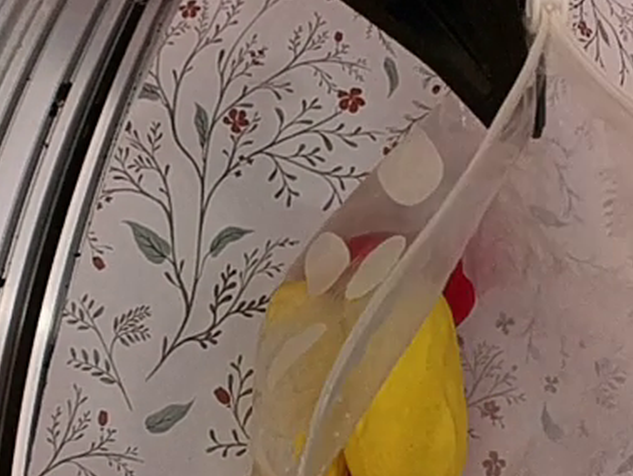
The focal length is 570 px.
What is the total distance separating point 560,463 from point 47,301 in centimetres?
34.1

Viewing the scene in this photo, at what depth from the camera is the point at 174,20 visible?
362mm

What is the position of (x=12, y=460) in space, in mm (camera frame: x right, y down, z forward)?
(-178, 121, 278)

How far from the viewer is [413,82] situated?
0.39 meters

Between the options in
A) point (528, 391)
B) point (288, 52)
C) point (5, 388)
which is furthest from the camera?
point (288, 52)

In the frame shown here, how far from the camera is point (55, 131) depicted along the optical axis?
0.33m

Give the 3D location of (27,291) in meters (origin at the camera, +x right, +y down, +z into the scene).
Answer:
(-0.170, 0.028, 0.304)

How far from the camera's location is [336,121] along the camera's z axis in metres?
0.36

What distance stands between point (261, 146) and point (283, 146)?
0.01 metres

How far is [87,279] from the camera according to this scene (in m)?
0.31

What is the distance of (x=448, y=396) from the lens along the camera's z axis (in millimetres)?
220

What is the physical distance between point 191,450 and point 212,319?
0.245 ft

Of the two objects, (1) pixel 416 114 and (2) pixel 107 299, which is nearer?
(2) pixel 107 299

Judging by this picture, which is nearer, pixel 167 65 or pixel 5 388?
pixel 5 388

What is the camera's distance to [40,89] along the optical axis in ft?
1.09

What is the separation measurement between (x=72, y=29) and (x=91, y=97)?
5.6 centimetres

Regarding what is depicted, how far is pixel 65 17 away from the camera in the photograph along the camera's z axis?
347mm

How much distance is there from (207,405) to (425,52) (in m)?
0.22

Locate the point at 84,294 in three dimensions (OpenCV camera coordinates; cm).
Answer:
(-13.4, 3.0, 30.8)

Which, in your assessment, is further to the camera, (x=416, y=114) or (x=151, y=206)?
(x=416, y=114)

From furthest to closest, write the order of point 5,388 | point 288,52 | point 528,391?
point 288,52 → point 528,391 → point 5,388

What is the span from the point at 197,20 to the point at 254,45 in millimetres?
44

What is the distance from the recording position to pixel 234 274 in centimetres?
32.8
